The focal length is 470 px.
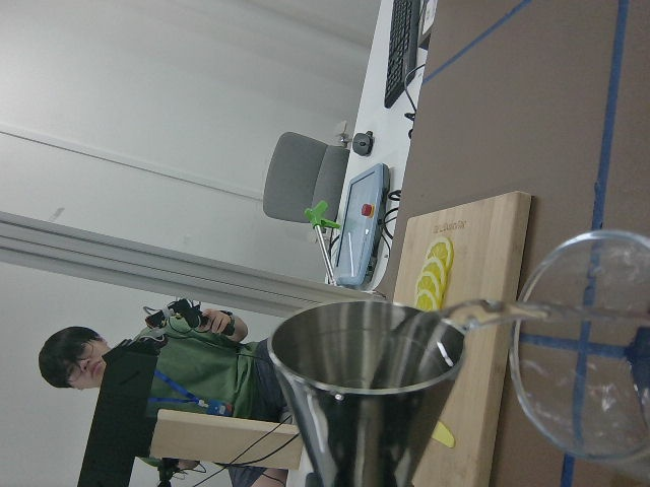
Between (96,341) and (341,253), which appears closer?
(341,253)

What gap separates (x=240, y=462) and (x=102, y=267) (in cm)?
83.7

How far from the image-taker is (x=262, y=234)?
104.91 inches

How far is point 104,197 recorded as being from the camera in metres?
2.433

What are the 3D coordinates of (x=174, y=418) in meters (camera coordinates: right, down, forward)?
(-0.393, 0.448, 1.226)

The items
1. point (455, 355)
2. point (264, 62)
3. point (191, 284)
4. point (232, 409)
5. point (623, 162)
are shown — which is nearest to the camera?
point (455, 355)

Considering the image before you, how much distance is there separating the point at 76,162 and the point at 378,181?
6.327ft

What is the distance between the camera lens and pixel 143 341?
1.232m

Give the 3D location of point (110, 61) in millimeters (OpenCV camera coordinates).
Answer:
(-1142, -982, 2501)

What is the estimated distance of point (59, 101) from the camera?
240.9 cm

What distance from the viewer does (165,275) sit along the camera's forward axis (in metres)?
0.640

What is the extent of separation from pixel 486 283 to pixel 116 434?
1066 mm

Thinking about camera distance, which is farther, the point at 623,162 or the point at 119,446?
the point at 119,446

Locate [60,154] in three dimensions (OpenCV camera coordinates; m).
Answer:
(-1.342, -0.464, 2.388)

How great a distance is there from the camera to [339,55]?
8.751ft

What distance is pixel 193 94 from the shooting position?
261.5 centimetres

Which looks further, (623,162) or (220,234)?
(220,234)

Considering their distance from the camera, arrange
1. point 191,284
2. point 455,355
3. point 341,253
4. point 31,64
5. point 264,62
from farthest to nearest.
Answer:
point 264,62, point 31,64, point 341,253, point 191,284, point 455,355

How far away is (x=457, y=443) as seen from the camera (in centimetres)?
46.4

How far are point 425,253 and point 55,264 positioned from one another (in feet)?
1.563

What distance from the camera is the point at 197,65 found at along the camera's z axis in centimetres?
263.6

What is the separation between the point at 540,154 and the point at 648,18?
0.455 ft

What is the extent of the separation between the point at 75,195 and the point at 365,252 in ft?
6.263
